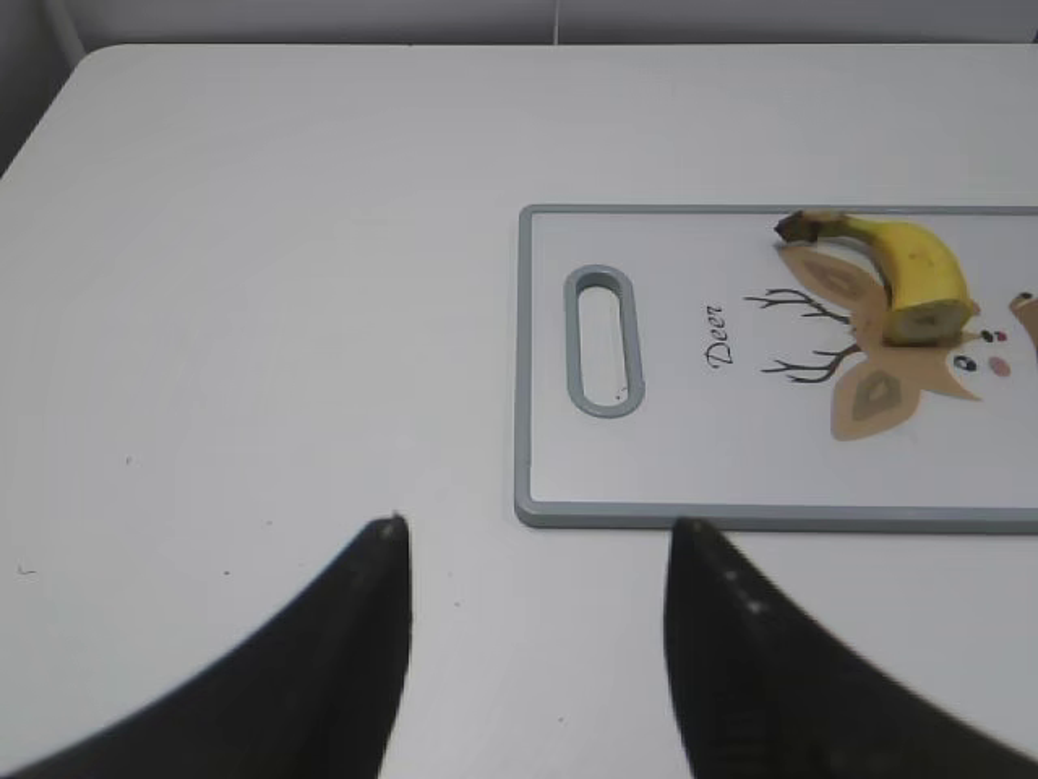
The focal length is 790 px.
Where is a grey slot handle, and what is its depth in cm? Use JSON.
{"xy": [586, 276], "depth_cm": 47.3}
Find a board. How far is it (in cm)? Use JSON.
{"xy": [766, 413], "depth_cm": 40.8}
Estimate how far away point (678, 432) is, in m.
0.401
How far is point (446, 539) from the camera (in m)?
0.369
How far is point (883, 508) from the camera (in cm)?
37.5
